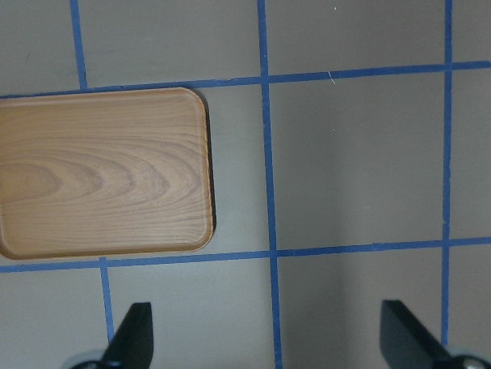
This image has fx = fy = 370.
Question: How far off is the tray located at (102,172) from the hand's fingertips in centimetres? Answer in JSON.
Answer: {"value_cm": 40.6}

